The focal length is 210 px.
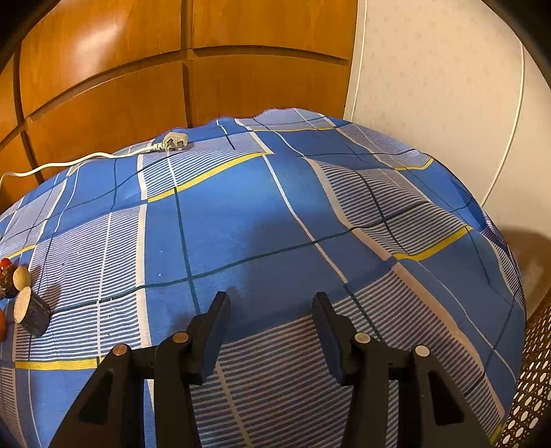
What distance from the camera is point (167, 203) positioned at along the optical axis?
18.8cm

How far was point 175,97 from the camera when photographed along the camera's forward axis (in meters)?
0.303

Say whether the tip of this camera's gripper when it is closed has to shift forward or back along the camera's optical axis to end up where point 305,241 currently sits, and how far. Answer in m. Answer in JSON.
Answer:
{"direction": "forward", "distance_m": 0.033}

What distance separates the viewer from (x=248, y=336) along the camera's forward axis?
0.110 metres

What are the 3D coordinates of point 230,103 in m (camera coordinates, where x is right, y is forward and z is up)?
(-0.084, 0.362, 0.278)

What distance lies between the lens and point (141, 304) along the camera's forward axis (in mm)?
116

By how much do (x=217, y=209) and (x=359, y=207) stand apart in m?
0.130

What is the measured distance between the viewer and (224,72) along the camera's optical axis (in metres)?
0.307

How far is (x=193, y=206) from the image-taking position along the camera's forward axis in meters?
0.185

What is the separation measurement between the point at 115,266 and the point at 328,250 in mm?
169

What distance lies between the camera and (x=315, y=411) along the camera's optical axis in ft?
0.263

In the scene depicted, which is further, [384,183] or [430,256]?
[384,183]

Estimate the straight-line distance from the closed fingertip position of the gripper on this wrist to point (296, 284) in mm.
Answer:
18

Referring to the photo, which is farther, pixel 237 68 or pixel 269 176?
pixel 237 68

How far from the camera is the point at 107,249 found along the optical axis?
0.147 metres

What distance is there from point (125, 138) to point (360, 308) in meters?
0.459

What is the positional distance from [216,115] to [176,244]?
0.339 metres

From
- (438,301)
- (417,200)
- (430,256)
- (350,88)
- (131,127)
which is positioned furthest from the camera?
(350,88)

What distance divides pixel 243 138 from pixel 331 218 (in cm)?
20.9

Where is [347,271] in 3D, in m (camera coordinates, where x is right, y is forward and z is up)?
(0.055, 0.143, -0.022)

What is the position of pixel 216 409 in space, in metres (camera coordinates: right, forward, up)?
(-0.028, 0.079, -0.085)

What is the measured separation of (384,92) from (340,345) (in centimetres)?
52.6

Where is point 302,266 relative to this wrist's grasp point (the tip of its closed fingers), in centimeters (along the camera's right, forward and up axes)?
(2.1, 1.7, 1.8)

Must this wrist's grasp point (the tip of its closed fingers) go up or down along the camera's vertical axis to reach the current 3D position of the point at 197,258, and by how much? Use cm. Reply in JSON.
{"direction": "up", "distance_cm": 2.3}

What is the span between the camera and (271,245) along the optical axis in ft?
0.519

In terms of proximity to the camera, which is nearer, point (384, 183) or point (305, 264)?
point (305, 264)

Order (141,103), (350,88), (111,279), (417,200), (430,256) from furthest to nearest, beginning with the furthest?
(350,88), (141,103), (417,200), (430,256), (111,279)
